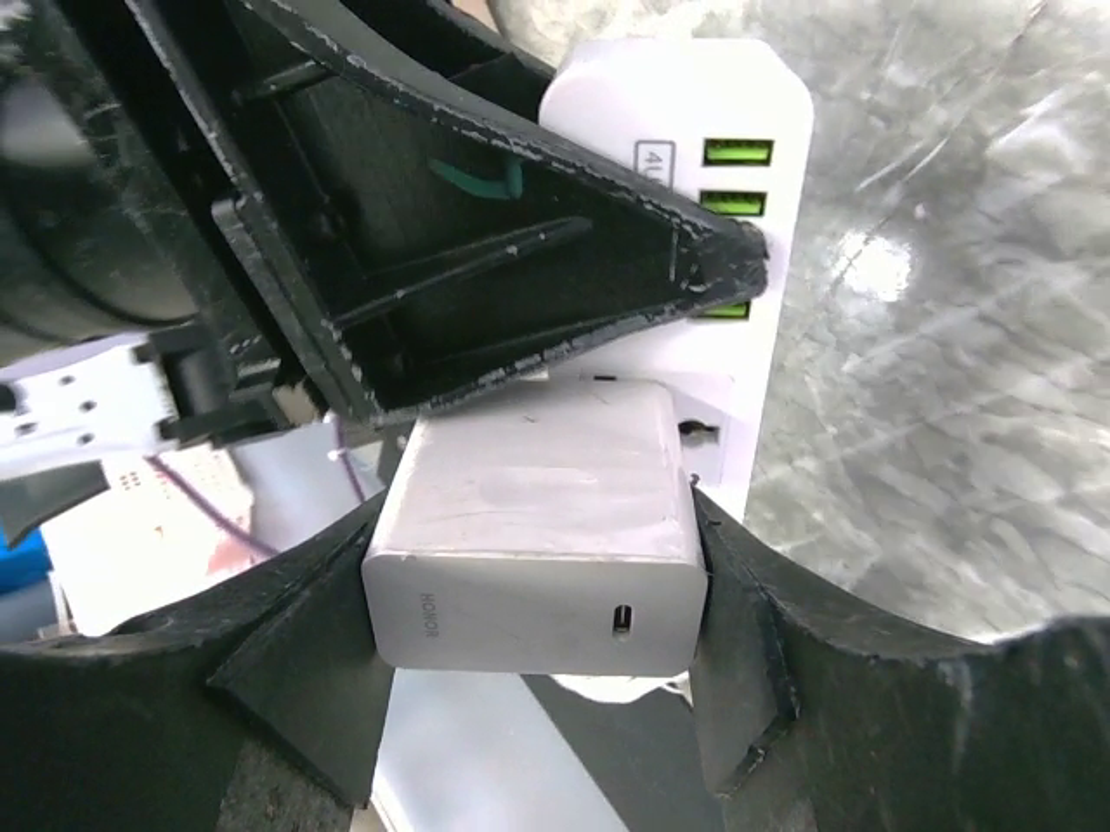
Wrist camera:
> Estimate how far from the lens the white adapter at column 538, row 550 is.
Somewhere near 10.6 centimetres.
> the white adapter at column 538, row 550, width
Roughly 5.2 centimetres.
